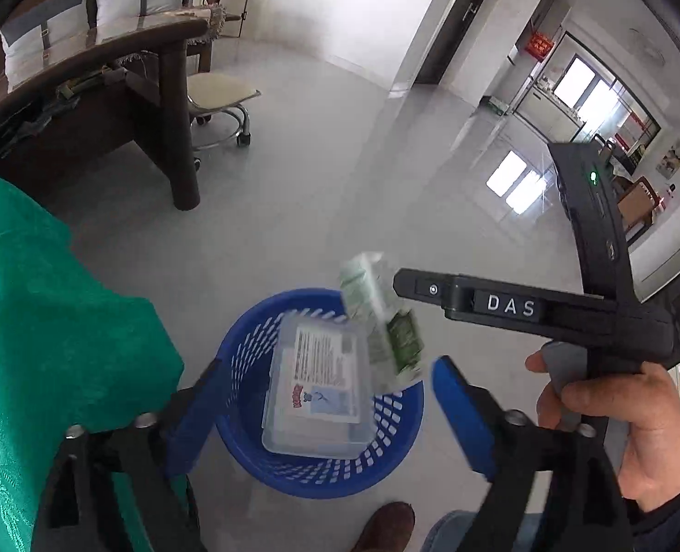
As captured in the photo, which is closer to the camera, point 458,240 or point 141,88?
point 141,88

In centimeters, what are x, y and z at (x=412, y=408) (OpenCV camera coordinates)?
(9.4, 16.8, 32.3)

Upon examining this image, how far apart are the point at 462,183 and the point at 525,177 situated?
1.03 meters

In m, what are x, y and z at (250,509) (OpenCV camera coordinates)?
(-0.156, 0.408, 0.348)

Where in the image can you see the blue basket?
[319,482]

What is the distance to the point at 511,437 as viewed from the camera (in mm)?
60

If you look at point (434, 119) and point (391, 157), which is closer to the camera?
point (391, 157)

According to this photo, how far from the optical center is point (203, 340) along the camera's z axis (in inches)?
19.33

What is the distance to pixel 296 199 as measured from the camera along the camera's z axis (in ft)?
2.52

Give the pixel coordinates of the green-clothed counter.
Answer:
(34, 312)

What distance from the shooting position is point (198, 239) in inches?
23.73

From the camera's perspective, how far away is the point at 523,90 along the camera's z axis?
8.729 feet

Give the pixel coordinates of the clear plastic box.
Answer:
[319,386]

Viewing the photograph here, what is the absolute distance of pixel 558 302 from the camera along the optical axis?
0.282 ft

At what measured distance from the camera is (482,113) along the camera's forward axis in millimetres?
2417

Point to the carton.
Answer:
[379, 321]

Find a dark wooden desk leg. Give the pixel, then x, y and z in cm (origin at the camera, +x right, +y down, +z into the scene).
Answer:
[181,133], at (-33.3, -30.8, 47.5)

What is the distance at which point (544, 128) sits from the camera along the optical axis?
3464mm

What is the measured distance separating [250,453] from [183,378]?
26.0 centimetres

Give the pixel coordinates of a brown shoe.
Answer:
[383, 533]

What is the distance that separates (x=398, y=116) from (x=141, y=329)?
5.422 feet

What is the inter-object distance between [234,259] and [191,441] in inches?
22.72

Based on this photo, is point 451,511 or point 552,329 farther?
point 451,511
